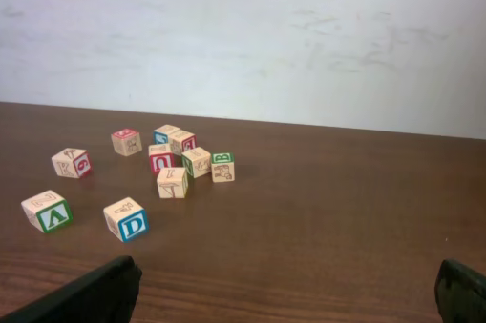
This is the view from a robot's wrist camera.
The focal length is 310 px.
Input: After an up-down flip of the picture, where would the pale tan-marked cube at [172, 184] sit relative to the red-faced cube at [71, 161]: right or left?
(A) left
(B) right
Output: B
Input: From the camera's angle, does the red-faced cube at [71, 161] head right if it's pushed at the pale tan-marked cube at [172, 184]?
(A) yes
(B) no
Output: A
